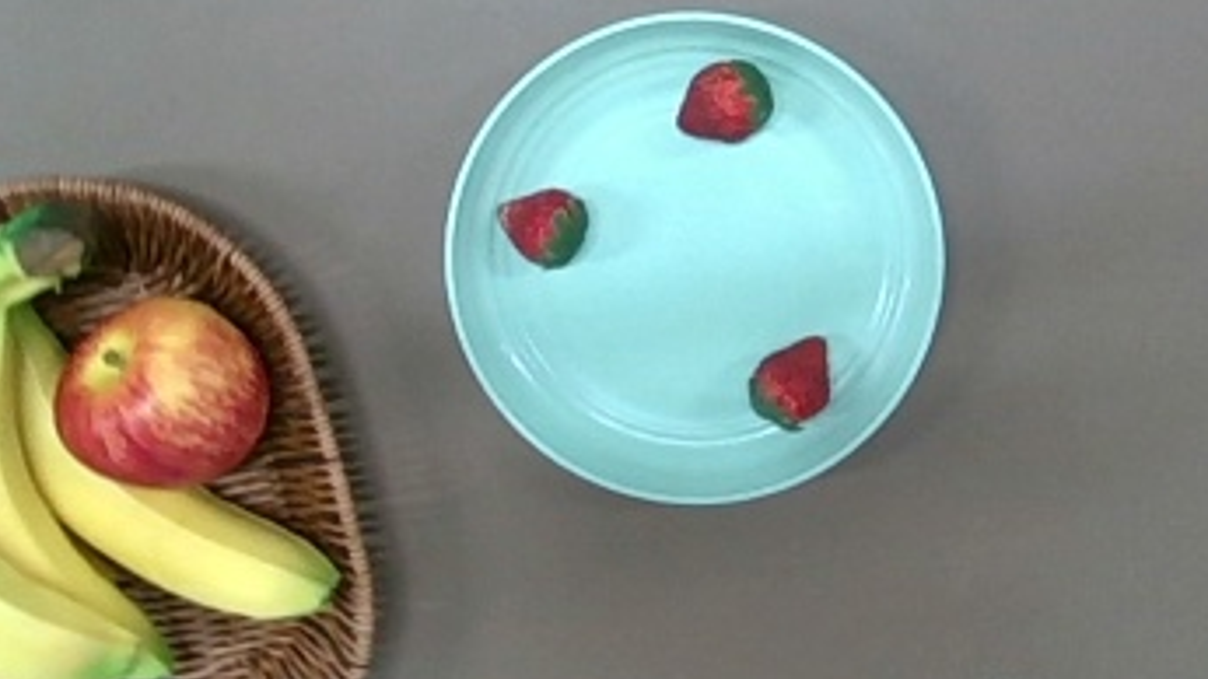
Sweeping your eyes across the image from right to left, which do you reach first, the strawberry at column 730, row 99 or the red apple? -> the strawberry
Set down on a tray, which would leave less free space on it, the red apple or the plate at column 730, row 253? -> the plate
With left and right reversed by mistake, which of the strawberry at column 730, row 99 or the red apple would be picked as 'the one on the left'? -> the strawberry
Suppose you tipped the photo onto its side so its top edge faced right. Which of the strawberry at column 730, row 99 or the red apple would sit nearer the right edge? -> the strawberry
With a single light equally far from each, which of the red apple or the plate at column 730, row 253 would shade a tinier patch of the surface behind it? -> the red apple
